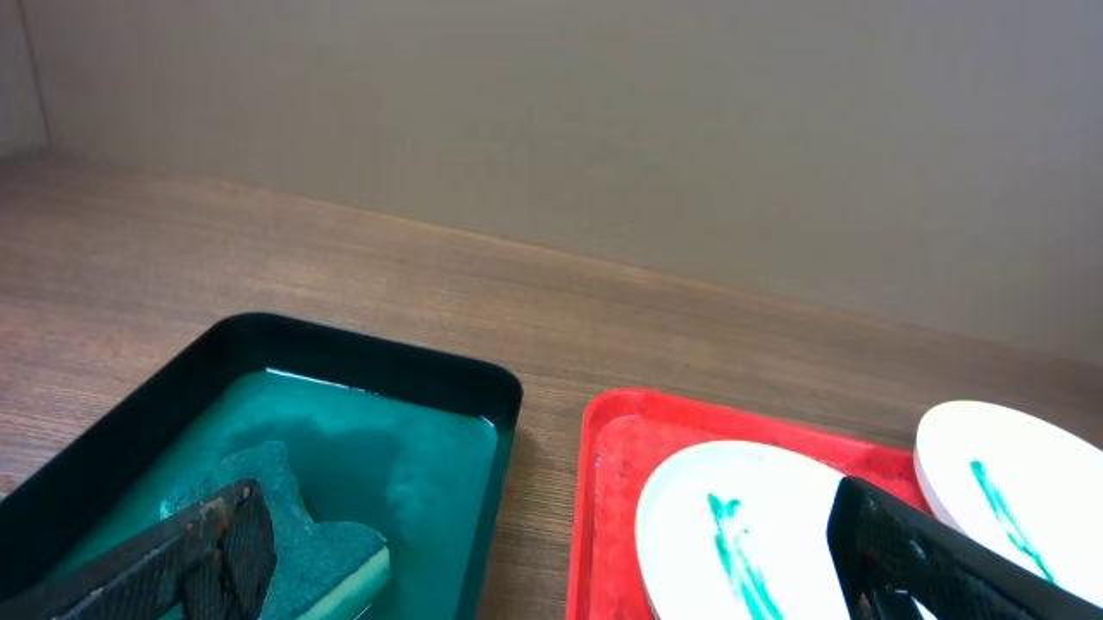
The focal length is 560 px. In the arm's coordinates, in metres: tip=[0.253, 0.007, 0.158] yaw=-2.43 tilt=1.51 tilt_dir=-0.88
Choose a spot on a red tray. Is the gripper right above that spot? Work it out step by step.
Red tray: at (607, 502)
Where the gripper would land: below the image
Gap right in the image: about 0.070 m
Gap up in the image: about 0.158 m
Image right, in the arm's axes = (cos(yaw), sin(yaw)) = (cos(-2.43), sin(-2.43)) = (-0.757, -0.653)
Image up, in the arm's axes = (-sin(yaw), cos(yaw)) = (0.653, -0.757)
Move = gap right * image right + gap up * image up = 0.070 * (-0.757, -0.653) + 0.158 * (0.653, -0.757) = (0.050, -0.165) m
New position = tip + move = (0.253, 0.007) + (0.050, -0.165) = (0.303, -0.158) m
Length of the move = sqrt(0.050^2 + (-0.165)^2) = 0.172 m
Lined up (within 0.02 m)? 0.172 >= 0.02, so no
